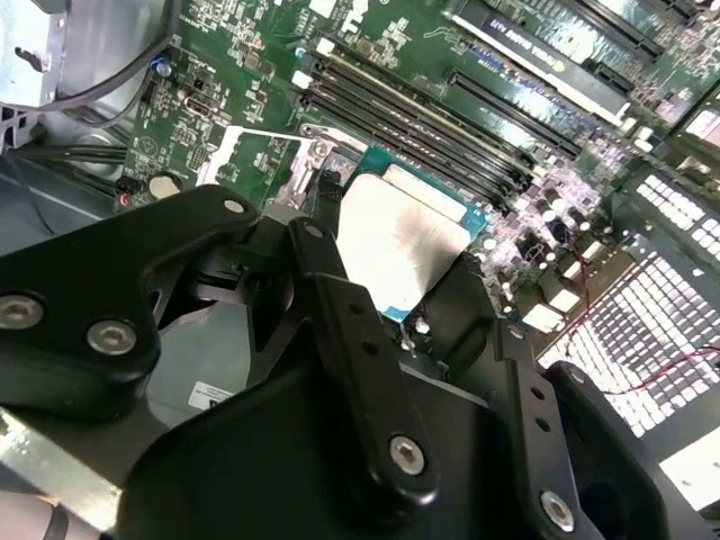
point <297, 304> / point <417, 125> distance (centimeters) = 20.1
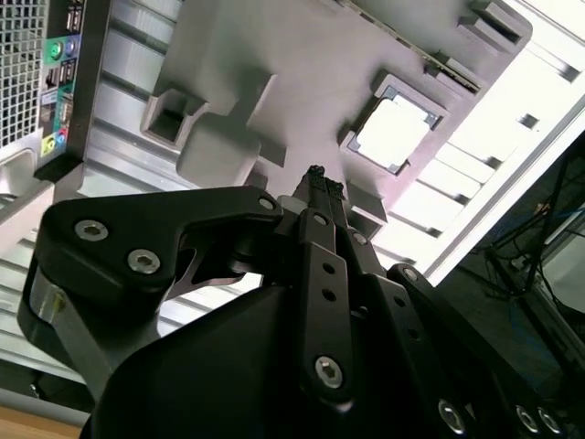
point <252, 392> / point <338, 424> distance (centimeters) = 1.5
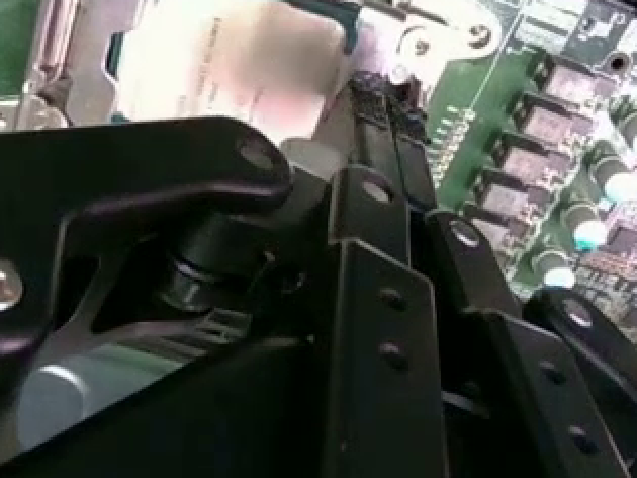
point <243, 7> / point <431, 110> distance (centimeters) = 4.9
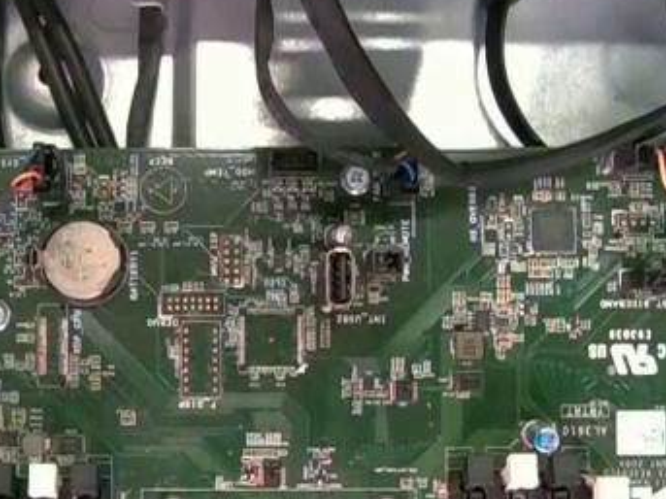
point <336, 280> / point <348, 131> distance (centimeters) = 4.9
